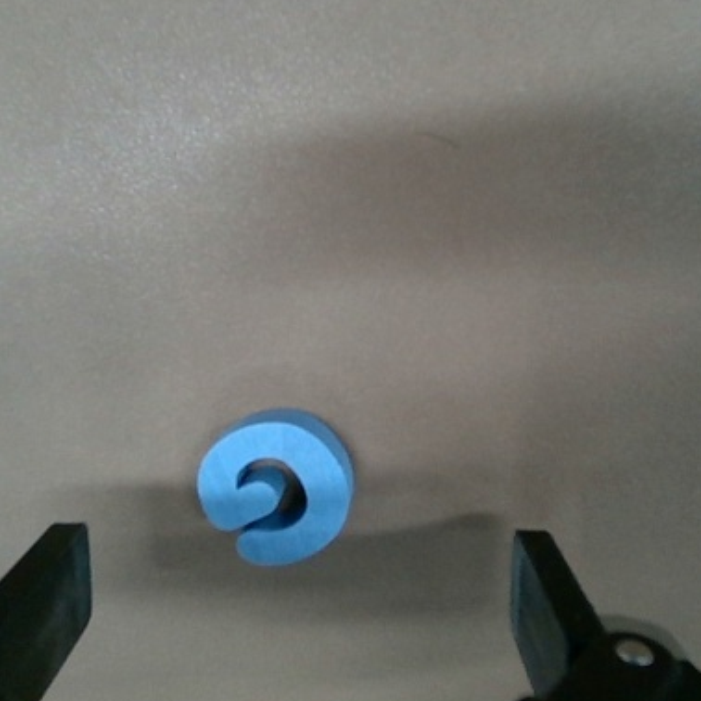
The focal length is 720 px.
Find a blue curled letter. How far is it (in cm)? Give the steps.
Location: (275, 486)
Endpoints: (227, 430), (332, 541)
Size in the image = sqrt((332 - 227)**2 + (541 - 430)**2) = 153 px
True size ~ 3.3 cm
Depth = focal length * true size / size in the image = 720 * 3.3 / 153 = 15.5 cm
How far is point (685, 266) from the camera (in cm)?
14.1
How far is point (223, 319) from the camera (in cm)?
15.3
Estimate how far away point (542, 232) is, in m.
0.143
